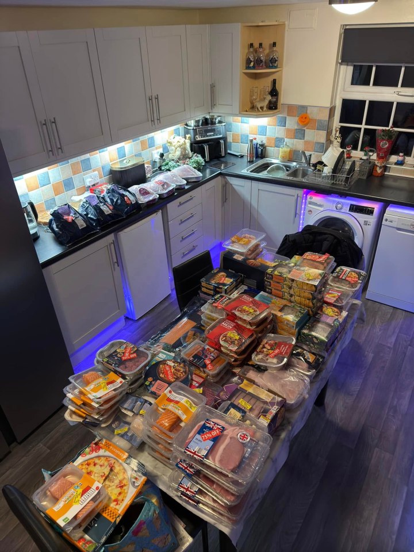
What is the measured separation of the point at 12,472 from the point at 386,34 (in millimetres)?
4189

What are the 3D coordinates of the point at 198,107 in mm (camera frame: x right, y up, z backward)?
(-82, 1644, -3777)

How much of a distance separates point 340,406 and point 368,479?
1.61ft

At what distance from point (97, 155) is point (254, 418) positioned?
2.65 metres

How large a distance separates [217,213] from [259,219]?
454 mm

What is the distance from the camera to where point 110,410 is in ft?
5.14

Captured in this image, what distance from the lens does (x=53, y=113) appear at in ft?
8.17

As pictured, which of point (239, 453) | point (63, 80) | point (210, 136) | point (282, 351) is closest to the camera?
point (239, 453)

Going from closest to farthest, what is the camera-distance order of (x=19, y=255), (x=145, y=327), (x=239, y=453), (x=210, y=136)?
(x=239, y=453) → (x=19, y=255) → (x=145, y=327) → (x=210, y=136)

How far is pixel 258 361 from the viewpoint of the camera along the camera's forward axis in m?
1.67

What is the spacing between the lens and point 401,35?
3.12 meters

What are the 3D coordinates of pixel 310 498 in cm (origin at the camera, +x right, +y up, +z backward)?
(57, -122, -211)

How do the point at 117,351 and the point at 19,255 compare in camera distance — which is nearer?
the point at 117,351

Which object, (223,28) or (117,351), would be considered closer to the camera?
(117,351)

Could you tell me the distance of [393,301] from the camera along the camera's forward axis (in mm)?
3436

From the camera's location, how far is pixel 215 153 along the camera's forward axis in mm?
4145

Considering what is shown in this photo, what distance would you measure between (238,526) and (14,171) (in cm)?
223

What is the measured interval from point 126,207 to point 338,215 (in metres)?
1.85

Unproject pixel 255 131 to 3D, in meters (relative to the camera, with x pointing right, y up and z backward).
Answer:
(0.52, 1.55, -4.15)

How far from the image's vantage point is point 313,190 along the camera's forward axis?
3488mm

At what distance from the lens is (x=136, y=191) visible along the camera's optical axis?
313 cm

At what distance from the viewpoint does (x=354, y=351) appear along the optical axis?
3020mm

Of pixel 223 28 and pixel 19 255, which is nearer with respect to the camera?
pixel 19 255
